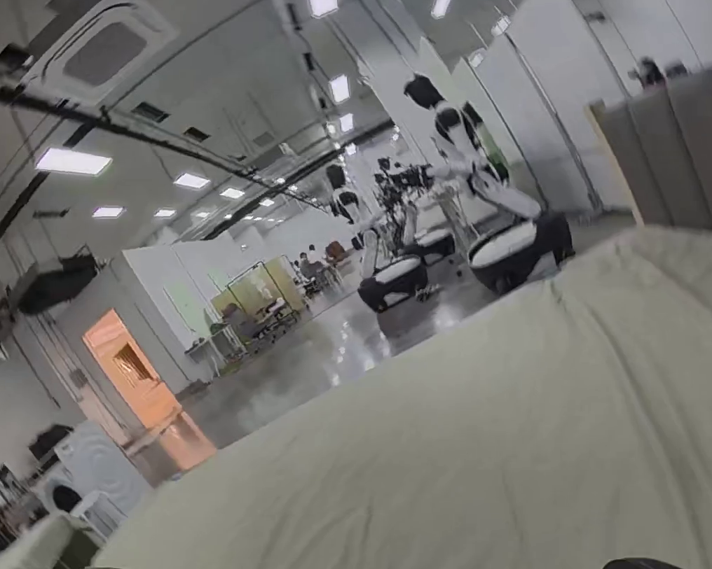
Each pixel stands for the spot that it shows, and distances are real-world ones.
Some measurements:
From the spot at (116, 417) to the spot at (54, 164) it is 554 cm.
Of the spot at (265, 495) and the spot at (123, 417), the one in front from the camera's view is the spot at (265, 495).
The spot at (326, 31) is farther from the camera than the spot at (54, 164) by 289 cm.
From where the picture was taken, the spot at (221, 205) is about 840 cm away.
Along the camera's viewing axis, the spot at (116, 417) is 695 cm out.
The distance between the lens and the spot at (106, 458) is 244 cm.
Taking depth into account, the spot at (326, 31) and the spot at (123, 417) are 834 cm apart.
